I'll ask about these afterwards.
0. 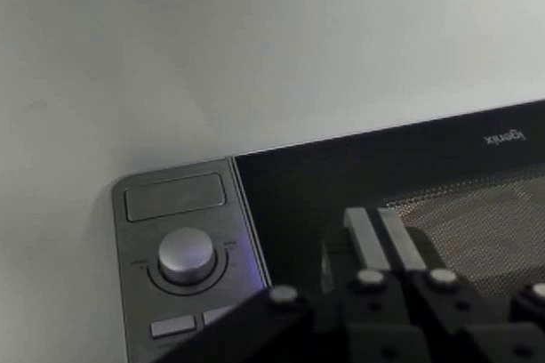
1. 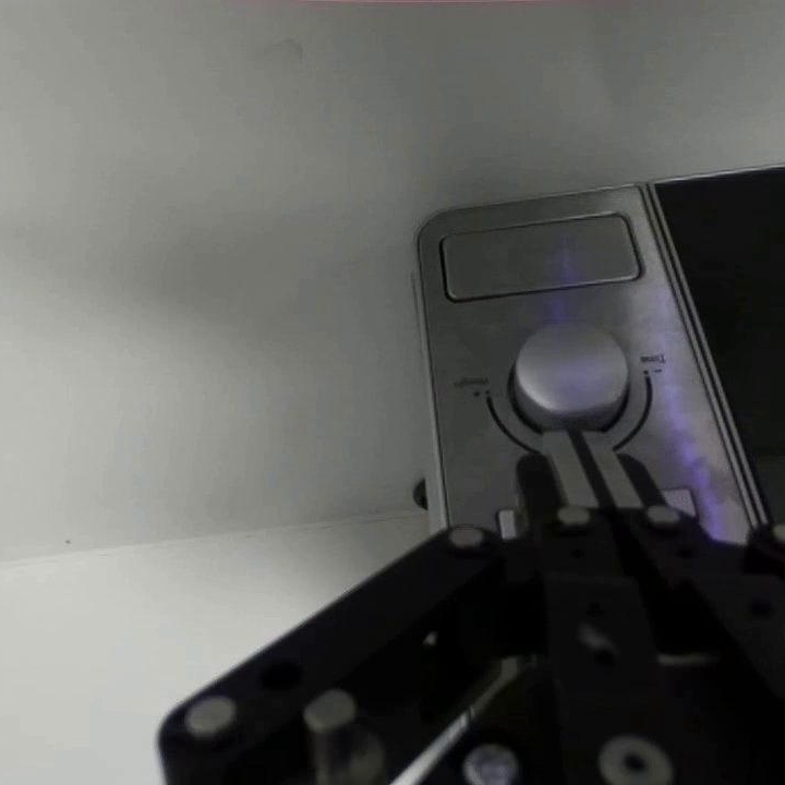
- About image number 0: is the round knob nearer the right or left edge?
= left
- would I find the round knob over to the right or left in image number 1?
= right
